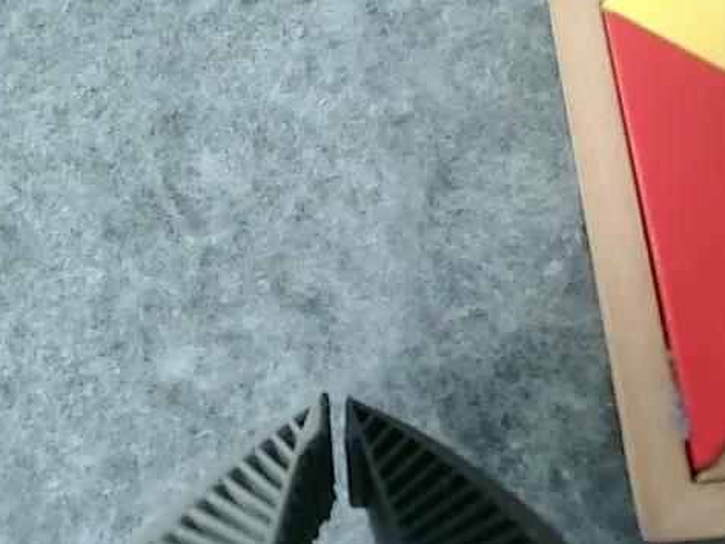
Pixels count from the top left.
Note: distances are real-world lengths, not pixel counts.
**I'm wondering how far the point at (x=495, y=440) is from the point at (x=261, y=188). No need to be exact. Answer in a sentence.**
Between the point at (x=261, y=188) and the point at (x=495, y=440), the distance is 8cm.

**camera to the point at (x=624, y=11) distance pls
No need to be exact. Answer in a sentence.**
The range from the camera to the point at (x=624, y=11) is 14cm.

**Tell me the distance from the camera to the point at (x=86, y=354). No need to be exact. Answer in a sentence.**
In camera coordinates, the point at (x=86, y=354) has a depth of 17cm.

